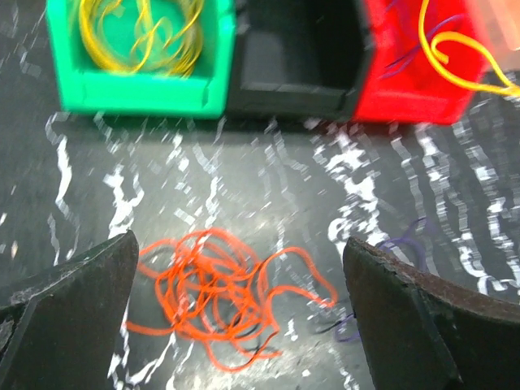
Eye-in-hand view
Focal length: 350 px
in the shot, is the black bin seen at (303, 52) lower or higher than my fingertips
higher
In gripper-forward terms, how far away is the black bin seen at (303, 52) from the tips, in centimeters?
26.2
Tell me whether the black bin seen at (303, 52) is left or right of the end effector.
right
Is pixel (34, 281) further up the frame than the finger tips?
no
